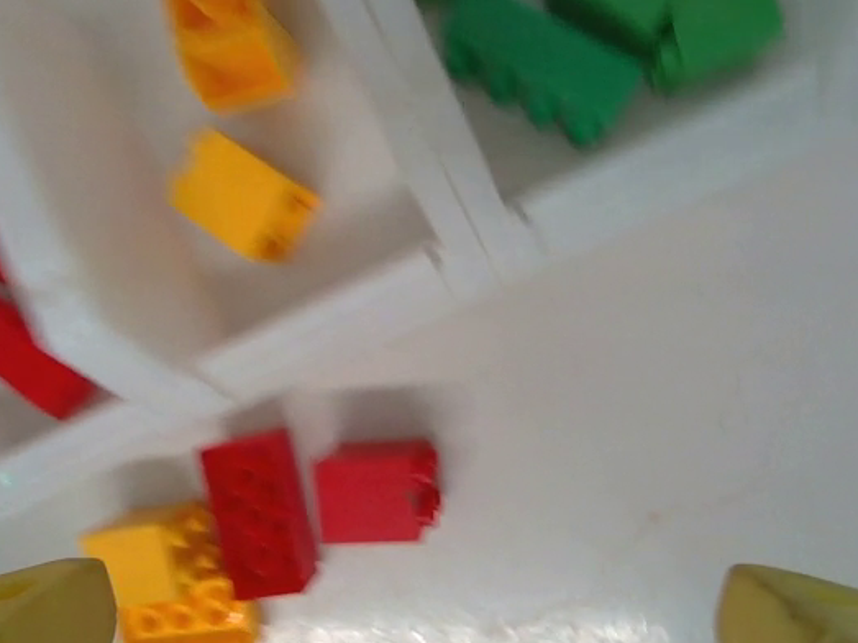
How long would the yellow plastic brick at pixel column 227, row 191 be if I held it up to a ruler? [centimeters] Approximately 4.7cm.
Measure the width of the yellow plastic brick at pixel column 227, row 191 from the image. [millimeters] Approximately 30mm.
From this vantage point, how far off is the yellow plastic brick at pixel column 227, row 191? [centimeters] Approximately 22.6cm.
